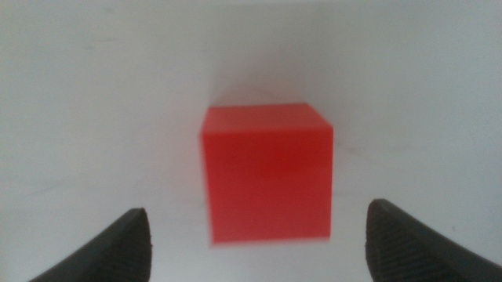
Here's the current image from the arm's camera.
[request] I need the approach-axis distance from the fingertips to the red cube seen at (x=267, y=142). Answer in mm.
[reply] 23 millimetres
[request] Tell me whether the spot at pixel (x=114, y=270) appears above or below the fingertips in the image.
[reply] below
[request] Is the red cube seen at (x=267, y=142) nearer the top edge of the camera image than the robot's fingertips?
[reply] yes
